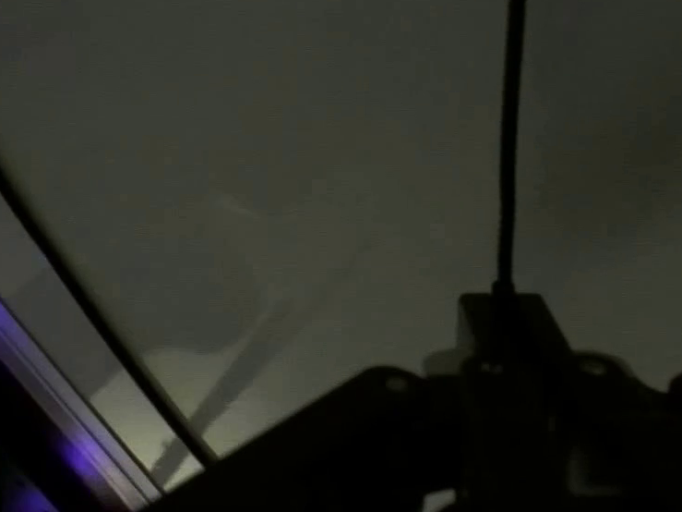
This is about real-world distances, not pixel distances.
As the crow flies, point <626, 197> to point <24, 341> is 234 millimetres.
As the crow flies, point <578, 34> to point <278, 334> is 135 millimetres.
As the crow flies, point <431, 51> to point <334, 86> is 28 millimetres.
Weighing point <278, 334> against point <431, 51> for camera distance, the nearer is point <431, 51>.
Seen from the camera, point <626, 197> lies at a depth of 165 millimetres.
